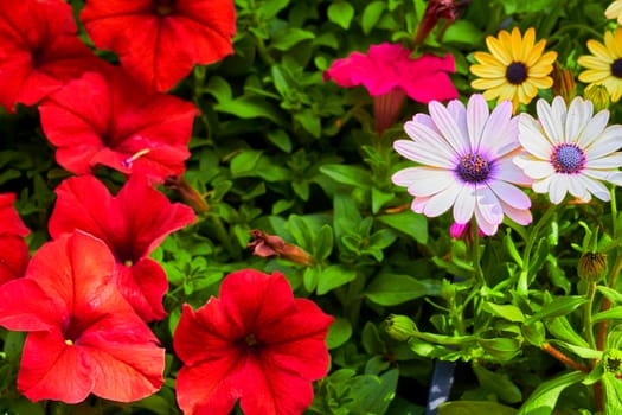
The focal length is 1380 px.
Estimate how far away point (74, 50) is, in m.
0.723
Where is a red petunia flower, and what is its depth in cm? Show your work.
Location: (117, 126)
Endpoints: (39, 112), (188, 139)
Size in pixels = sqrt((188 - 39)**2 + (139 - 112)**2) = 151 px
True size ~ 7.7 cm
Distance = focal length * true size / size in pixels = 1380 * 7.7 / 151 = 70.4 cm
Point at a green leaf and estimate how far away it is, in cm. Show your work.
Location: (401, 289)
Endpoints: (365, 291), (441, 286)
Size in pixels = sqrt((441 - 365)**2 + (291 - 286)**2) = 76 px
True size ~ 3.7 cm
Distance = focal length * true size / size in pixels = 1380 * 3.7 / 76 = 67.2 cm
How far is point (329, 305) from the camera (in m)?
0.696
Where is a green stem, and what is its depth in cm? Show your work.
Location: (528, 249)
Endpoints: (518, 292), (551, 205)
Size in pixels = sqrt((551 - 518)**2 + (292 - 205)**2) = 93 px
True size ~ 4.0 cm
Distance = focal length * true size / size in pixels = 1380 * 4.0 / 93 = 59.4 cm
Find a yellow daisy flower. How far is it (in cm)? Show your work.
Location: (513, 66)
Endpoints: (470, 83), (556, 53)
Size in pixels = sqrt((556 - 470)**2 + (83 - 53)**2) = 91 px
True size ~ 4.3 cm
Distance = focal length * true size / size in pixels = 1380 * 4.3 / 91 = 65.2 cm
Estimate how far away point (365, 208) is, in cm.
70.0
